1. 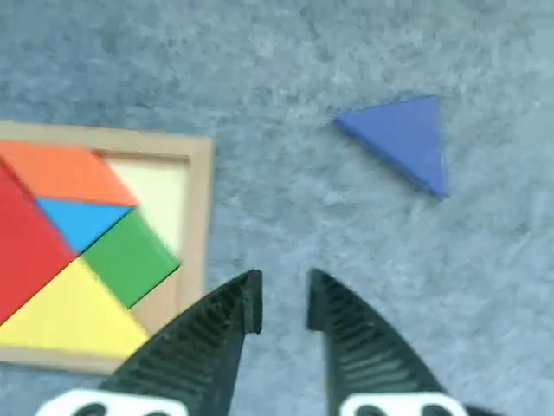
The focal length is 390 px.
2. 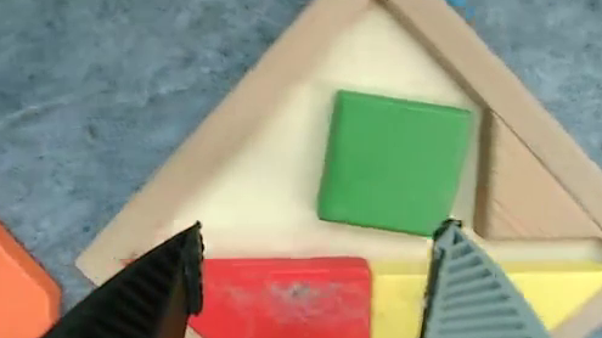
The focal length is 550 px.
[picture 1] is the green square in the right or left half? left
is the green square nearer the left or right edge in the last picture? right
